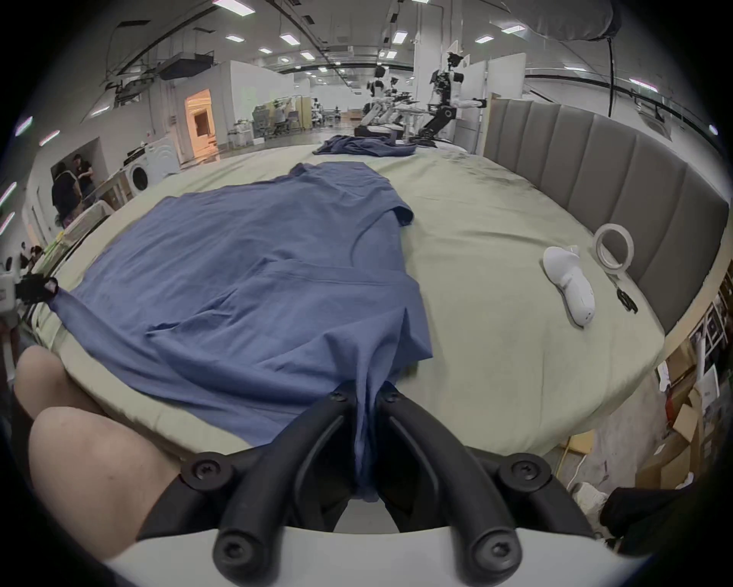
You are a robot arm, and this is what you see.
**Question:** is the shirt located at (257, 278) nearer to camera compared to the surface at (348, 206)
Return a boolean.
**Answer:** true

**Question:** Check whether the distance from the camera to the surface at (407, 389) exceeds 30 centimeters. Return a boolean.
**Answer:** false

